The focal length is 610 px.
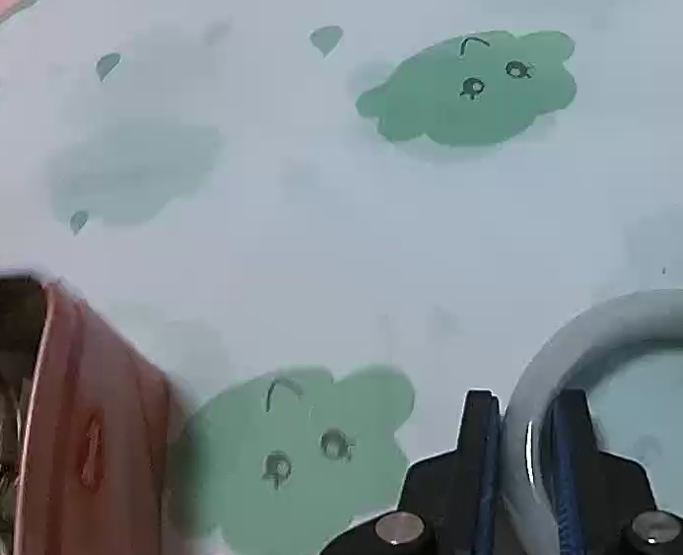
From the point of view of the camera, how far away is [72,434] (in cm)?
10.7

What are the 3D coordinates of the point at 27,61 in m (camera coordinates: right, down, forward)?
(-0.147, -0.090, 0.233)

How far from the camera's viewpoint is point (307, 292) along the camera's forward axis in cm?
15.2

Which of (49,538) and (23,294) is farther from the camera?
(23,294)

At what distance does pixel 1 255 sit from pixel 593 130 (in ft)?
0.631

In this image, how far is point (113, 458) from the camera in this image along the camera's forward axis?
4.69 inches

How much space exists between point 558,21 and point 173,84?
13.2 cm

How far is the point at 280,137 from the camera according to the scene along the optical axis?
7.01 inches

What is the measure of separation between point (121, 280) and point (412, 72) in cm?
10.6

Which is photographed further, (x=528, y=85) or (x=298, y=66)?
(x=298, y=66)

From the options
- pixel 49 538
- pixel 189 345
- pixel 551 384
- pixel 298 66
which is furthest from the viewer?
pixel 298 66

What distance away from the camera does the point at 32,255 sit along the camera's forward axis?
18.1cm

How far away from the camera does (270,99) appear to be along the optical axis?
0.612 ft

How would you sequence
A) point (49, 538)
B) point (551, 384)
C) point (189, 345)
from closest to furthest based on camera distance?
point (49, 538) < point (551, 384) < point (189, 345)

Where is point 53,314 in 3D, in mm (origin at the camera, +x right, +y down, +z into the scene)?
(-57, 7, 109)

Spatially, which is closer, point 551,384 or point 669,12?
point 551,384

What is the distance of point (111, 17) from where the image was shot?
9.13 inches

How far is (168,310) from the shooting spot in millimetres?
160

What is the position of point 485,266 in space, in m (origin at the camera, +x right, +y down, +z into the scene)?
(0.034, -0.003, 0.142)

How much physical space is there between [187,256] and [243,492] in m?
0.066

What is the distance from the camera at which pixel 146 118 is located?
19.6 cm

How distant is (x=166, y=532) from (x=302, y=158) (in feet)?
0.347

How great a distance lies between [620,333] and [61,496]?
120 millimetres
